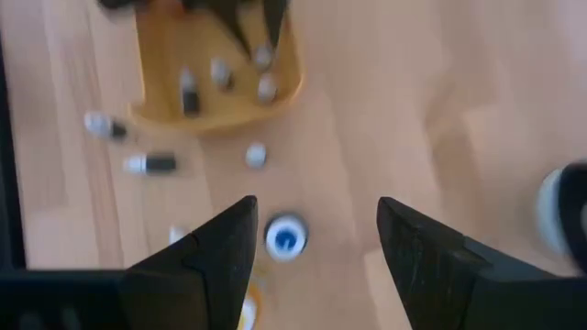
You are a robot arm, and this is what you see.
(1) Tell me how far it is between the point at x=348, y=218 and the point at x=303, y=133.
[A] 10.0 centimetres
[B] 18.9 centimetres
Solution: A
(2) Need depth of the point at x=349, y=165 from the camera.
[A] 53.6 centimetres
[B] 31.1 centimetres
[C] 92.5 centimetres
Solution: B
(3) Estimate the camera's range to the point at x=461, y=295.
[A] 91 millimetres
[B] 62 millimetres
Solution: B
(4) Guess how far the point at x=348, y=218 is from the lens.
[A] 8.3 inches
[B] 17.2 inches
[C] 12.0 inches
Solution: C
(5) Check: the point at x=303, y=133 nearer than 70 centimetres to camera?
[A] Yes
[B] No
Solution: A
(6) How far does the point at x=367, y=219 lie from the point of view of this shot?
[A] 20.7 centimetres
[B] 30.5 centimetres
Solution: B
